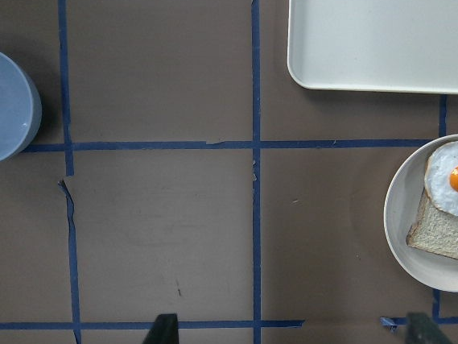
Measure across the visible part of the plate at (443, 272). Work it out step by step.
True size: about 19.5 cm
Edge pixels: (449, 135), (449, 291)
Size in pixels = 291 - 135 = 156 px
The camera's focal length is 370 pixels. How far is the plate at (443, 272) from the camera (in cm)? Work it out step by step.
Depth = focal length * true size / size in pixels = 370 * 19.5 / 156 = 46.2 cm
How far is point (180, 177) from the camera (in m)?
0.480
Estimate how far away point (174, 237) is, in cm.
48.7
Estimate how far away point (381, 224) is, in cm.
48.8
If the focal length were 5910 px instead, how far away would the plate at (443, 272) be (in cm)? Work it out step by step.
Depth = focal length * true size / size in pixels = 5910 * 19.5 / 156 = 738.8 cm
